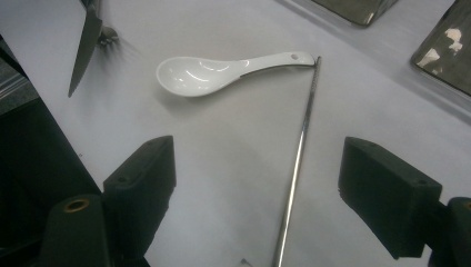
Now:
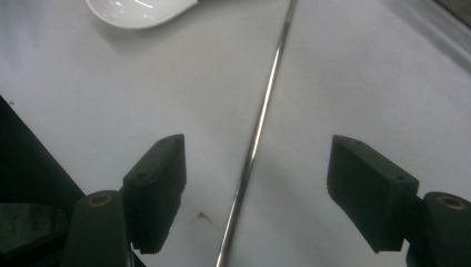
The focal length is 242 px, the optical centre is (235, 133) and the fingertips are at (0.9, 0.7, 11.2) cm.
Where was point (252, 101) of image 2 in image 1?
[286, 157]
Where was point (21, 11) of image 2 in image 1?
[101, 85]
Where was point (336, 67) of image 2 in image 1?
[357, 127]
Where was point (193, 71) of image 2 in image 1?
[235, 131]
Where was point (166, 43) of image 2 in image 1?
[213, 109]
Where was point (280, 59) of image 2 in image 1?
[308, 121]
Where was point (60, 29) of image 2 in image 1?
[128, 98]
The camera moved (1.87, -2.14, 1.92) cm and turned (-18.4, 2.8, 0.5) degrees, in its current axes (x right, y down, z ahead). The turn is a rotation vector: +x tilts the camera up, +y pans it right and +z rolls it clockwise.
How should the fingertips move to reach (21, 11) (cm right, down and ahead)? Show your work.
Same point in image 1: (101, 85)
Lens distortion: small
Corrected for the turn = (101, 85) rotated by (18.4, -2.8, -0.5) degrees = (65, -6)
Parallax in x = 65 - 21 = 44 px
Pixels from centre = 65 - 235 = -170 px
Depth = (focal length · move right - pixels from centre · move ahead) / parallax = (242 · 1.87 - (-170) · 1.92) / 44 = (452.54 - (-326.4)) / 44 = 778.94 / 44 = 17.7 cm
Right of the camera = (x - centre x) · depth / focal length = (21 - 235) · 17.7 / 242 = -15.7 cm
Down from the camera = (y - centre y) · depth / focal length = (11 - 133) · 17.7 / 242 = -8.9 cm
Offset = (right, down, depth) - fingertips = (-15.7, -8.9, 17.7) - (0.9, 0.7, 11.2) = (-16.6, -9.6, 6.5) cm
Would the fingertips close on that exact spot? no
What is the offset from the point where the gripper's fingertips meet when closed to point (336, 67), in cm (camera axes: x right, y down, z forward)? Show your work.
Same point in image 1: (357, 127)
Lens distortion: small
Corrected for the turn = (357, 127) rotated by (18.4, -2.8, -0.5) degrees = (349, 46)
Parallax in y = 46 - 67 = -21 px
Pixels from centre = 46 - 133 = -87 px
Depth = (focal length · move down - pixels from centre · move ahead) / parallax = (242 · (-2.14) - (-87) · 1.92) / (-21) = (-517.88 - (-167.04)) / (-21) = -350.84 / (-21) = 16.7 cm
Right of the camera = (x - centre x) · depth / focal length = (336 - 235) · 16.7 / 242 = 7.0 cm
Down from the camera = (y - centre y) · depth / focal length = (67 - 133) · 16.7 / 242 = -4.6 cm
Offset = (right, down, depth) - fingertips = (7.0, -4.6, 16.7) - (0.9, 0.7, 11.2) = (6.1, -5.3, 5.5) cm
Would the fingertips close on that exact spot? no
